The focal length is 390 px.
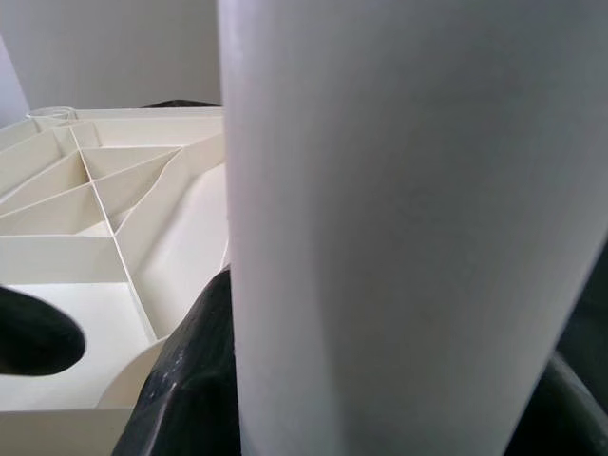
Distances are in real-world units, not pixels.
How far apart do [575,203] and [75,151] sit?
1.700 feet

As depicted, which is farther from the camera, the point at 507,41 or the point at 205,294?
the point at 205,294

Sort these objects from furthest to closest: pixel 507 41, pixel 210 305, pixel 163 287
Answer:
1. pixel 163 287
2. pixel 210 305
3. pixel 507 41

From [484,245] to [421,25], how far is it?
0.093 ft

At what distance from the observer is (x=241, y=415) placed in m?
0.061

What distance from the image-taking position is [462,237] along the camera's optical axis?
5.0cm

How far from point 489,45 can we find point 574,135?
1.5cm

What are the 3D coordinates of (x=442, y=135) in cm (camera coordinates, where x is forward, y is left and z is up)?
(4.7, -1.7, 1.1)

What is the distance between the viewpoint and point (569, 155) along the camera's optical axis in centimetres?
4.7

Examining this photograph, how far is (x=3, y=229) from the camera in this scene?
311mm

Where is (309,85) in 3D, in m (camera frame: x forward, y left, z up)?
(0.047, -0.001, 0.017)

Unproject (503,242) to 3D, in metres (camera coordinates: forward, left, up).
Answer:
(0.051, -0.026, -0.003)

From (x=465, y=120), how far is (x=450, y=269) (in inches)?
0.77

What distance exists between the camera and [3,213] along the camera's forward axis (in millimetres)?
335

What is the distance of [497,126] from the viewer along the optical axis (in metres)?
0.046

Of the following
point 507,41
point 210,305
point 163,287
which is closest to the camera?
point 507,41

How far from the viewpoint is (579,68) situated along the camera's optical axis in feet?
0.144

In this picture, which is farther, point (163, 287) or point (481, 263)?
point (163, 287)

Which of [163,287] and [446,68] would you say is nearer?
[446,68]

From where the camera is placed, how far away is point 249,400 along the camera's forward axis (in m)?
0.060

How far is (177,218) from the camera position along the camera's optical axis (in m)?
0.359

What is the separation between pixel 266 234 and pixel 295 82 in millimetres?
21
